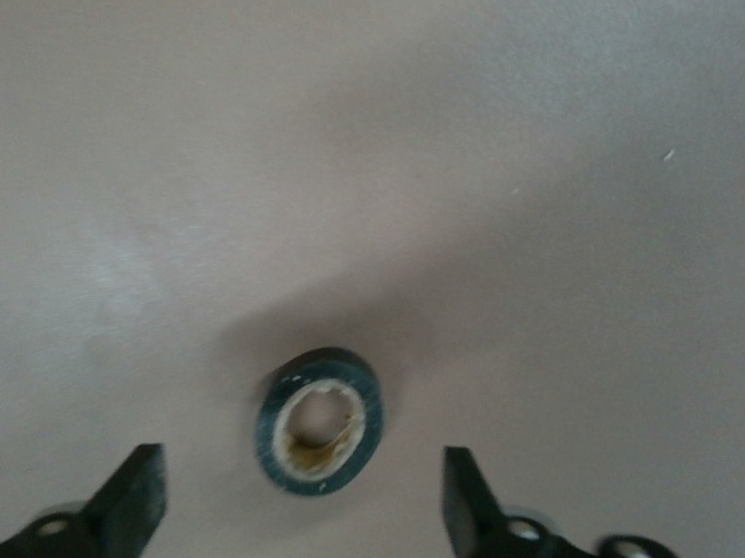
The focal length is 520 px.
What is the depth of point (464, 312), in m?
0.206
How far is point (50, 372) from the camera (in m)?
0.211
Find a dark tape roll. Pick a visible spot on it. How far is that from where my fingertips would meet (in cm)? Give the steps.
Where the fingertips would meet: pixel (303, 484), depth ≈ 16.4 cm
Dark tape roll: pixel (300, 469), depth ≈ 20.2 cm
Forward = object depth - fingertip depth = 20.2 - 16.4 = 3.8 cm
Right of the fingertips ≈ -0.4 cm
Down from the fingertips ≈ 0.8 cm
Straight-line distance = √(forward² + right² + down²) = √(3.8² + (-0.4)² + 0.8²) = 3.9 cm
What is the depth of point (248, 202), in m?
0.198
